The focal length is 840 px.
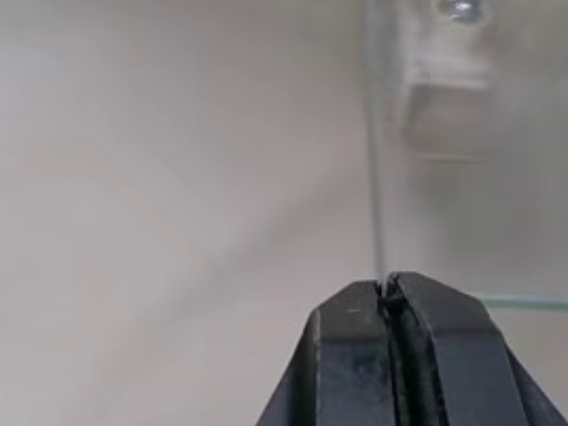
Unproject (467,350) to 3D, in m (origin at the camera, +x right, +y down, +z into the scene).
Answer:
(0.016, 0.012, 0.073)

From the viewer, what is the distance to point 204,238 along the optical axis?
0.556 ft

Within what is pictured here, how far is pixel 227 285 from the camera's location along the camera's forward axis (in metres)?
0.162

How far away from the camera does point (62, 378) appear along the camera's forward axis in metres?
0.149

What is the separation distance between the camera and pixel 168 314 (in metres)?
0.158

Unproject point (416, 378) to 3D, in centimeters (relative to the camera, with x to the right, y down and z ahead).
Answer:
(1.2, 1.5, 7.3)

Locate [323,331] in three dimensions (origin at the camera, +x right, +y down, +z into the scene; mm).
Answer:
(4, 11, 80)

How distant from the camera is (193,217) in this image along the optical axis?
173mm

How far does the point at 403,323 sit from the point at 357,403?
14 millimetres

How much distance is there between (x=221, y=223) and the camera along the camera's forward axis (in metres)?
0.172

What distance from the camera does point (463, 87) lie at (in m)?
0.165

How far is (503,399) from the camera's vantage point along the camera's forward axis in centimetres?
6.8

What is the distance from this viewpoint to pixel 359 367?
0.240ft
